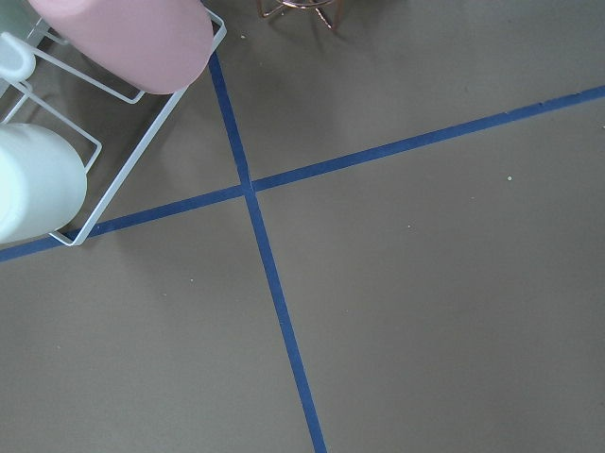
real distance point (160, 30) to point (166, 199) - 152 mm
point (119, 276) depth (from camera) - 376 mm
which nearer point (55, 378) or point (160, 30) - point (160, 30)
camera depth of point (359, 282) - 380 mm
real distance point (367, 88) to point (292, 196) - 114 mm
